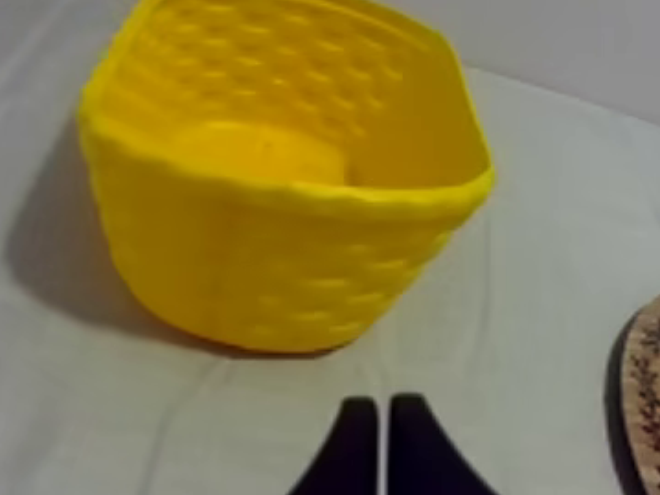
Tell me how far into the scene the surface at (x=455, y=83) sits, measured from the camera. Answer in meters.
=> Approximately 0.401 m.
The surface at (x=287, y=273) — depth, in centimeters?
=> I'd say 30.6 cm.
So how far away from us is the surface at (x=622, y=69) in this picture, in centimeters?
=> Depth: 68.3 cm.
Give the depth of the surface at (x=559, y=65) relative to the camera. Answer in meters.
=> Its depth is about 0.689 m.
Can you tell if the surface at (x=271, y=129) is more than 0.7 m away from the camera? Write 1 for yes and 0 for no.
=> 0
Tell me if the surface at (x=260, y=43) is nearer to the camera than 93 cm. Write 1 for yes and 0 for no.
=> 1
